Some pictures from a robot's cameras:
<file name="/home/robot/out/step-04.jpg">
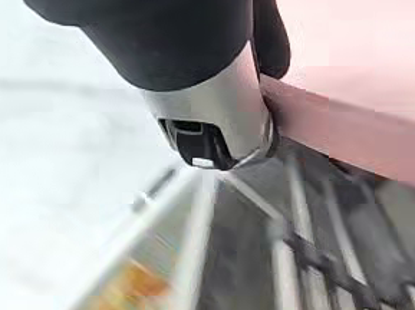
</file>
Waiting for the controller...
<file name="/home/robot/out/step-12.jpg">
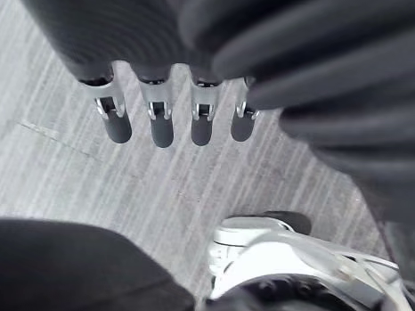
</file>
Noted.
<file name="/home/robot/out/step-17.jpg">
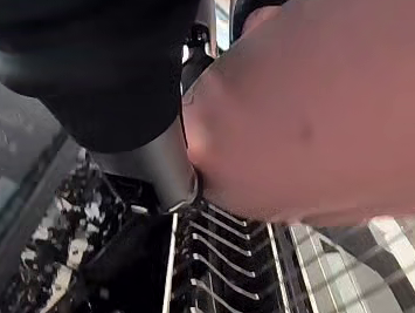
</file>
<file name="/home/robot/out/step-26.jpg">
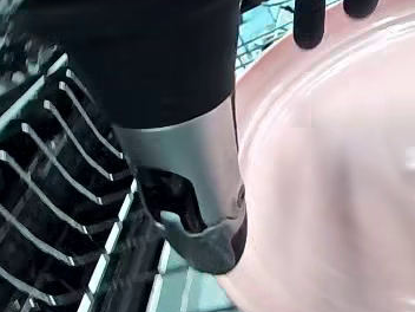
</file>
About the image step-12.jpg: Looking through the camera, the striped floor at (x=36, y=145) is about 690mm away.
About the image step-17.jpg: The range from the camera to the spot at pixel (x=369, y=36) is 71mm.
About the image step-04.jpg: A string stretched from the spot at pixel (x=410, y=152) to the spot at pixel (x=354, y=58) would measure 87mm.
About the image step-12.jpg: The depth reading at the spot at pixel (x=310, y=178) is 575mm.
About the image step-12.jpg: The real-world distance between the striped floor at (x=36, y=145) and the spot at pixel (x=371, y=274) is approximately 753mm.
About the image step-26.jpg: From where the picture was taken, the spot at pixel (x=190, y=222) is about 74mm away.
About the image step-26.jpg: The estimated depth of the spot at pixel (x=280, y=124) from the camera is 186mm.
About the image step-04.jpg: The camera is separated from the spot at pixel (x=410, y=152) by 91mm.
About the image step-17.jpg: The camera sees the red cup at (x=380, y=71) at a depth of 73mm.
